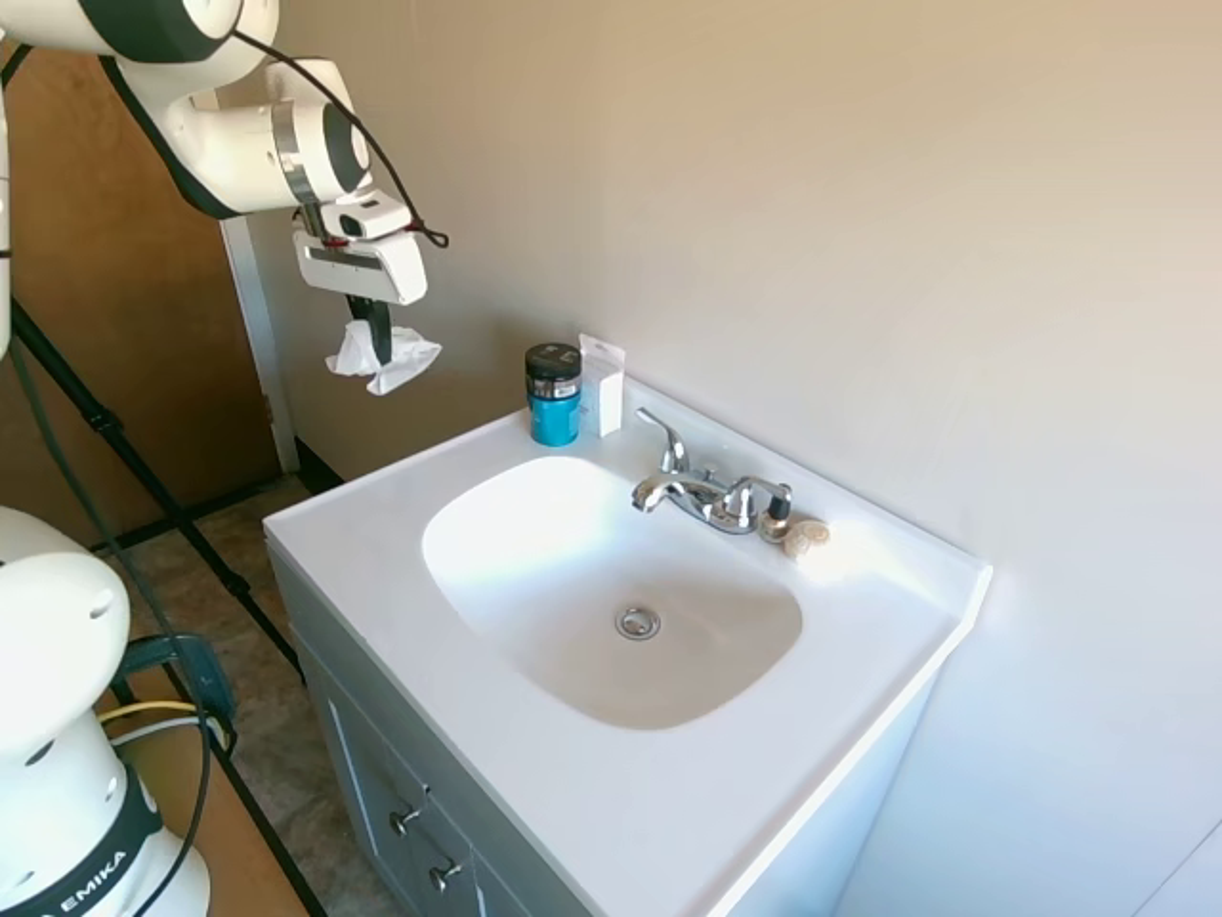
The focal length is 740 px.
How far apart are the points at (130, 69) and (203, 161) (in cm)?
14.9
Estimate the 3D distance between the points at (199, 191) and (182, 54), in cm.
37.7
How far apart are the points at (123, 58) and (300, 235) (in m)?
0.372
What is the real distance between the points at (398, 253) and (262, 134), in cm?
17.5
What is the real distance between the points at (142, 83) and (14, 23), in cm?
22.2
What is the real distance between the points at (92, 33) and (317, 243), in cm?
54.9
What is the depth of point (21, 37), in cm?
36.3
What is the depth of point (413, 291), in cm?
84.9
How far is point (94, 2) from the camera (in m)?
0.335
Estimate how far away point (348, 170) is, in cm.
72.9
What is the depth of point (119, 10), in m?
0.339
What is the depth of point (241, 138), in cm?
69.5
